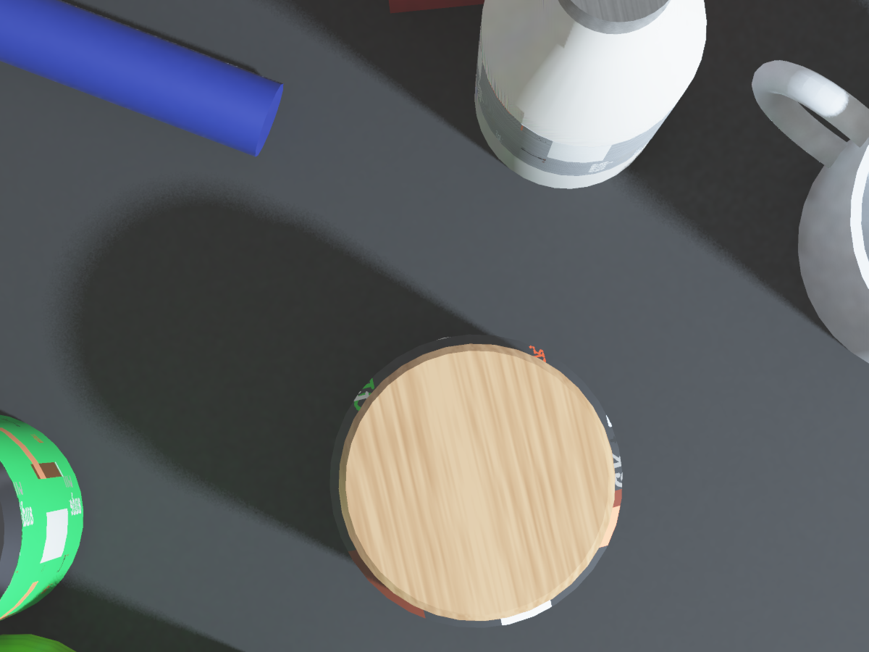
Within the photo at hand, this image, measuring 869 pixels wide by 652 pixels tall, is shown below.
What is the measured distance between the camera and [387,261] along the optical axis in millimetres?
783

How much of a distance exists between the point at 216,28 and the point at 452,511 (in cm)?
20.3

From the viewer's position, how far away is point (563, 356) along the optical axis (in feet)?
2.56

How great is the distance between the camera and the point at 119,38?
2.500ft

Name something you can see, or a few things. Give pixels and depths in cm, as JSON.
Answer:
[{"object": "jar", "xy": [476, 481], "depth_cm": 67.0}]

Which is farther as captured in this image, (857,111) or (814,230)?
(814,230)

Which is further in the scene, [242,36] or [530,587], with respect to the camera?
[242,36]

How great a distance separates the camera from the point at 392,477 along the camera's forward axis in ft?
2.20

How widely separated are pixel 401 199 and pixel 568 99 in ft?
0.53

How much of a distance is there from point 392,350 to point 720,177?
12.0 centimetres

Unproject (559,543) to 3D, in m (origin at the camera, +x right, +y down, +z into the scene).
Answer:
(0.034, 0.060, 0.669)

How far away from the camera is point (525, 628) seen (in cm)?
77.7

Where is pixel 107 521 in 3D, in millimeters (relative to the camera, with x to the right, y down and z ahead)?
(-105, 63, 779)

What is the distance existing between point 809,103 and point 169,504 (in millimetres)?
242

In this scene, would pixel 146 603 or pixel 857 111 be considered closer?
pixel 857 111

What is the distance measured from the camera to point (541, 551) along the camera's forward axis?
66.9 cm

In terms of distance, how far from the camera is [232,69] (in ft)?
2.51

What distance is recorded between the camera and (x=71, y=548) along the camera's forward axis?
0.76m
